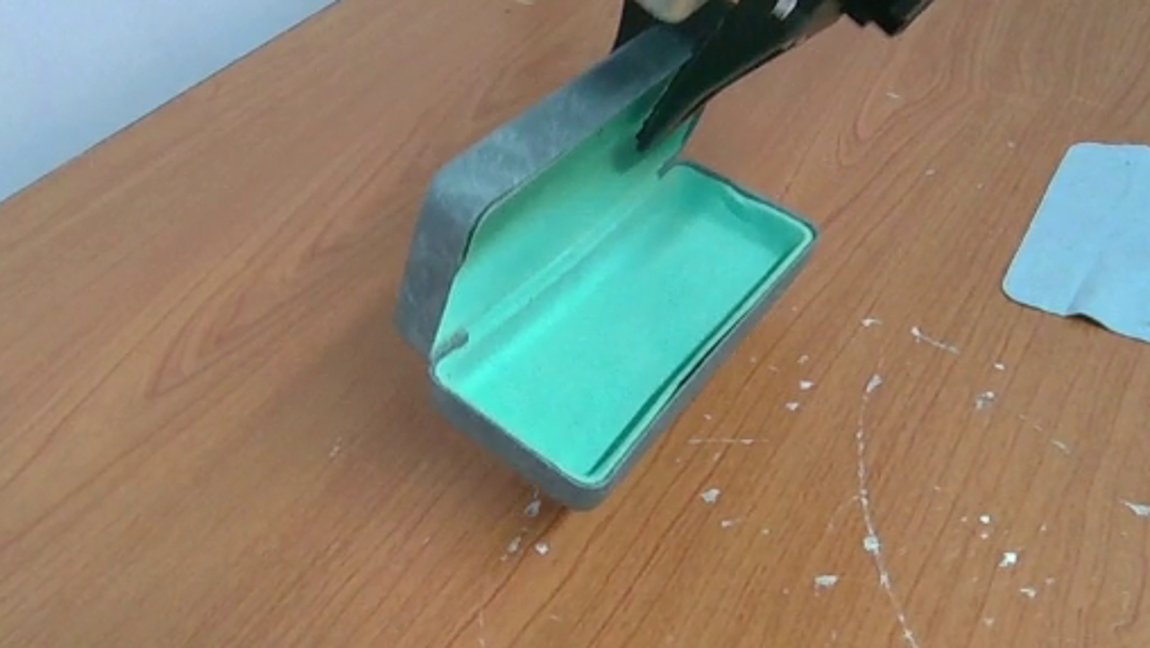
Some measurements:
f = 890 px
open gripper how much for the case? In centimetres, please. 10.6 cm
If I'm looking through this camera, how far away is the case? In centimetres, please. 32.9 cm
